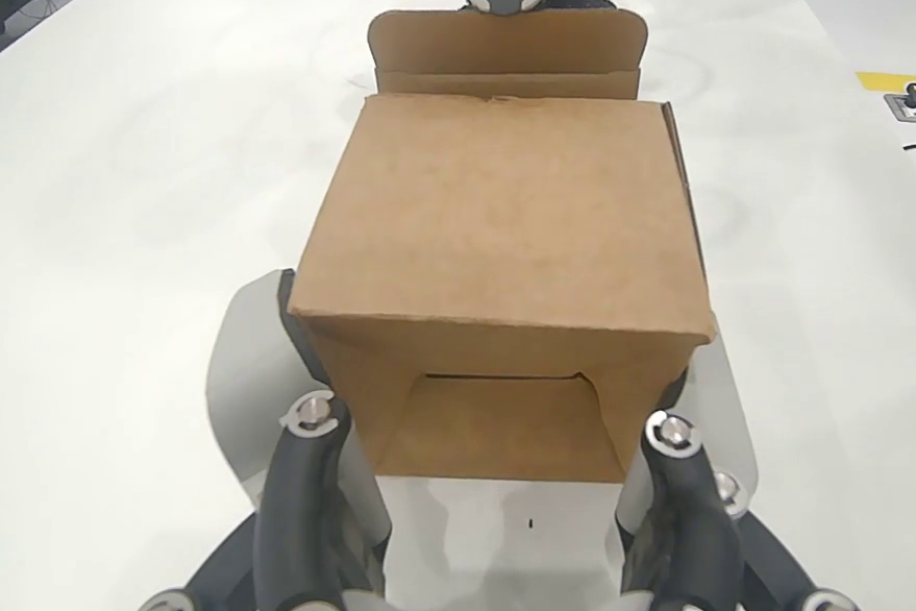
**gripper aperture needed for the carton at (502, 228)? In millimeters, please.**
about 80 mm

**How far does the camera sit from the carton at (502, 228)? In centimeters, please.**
about 10.4 cm

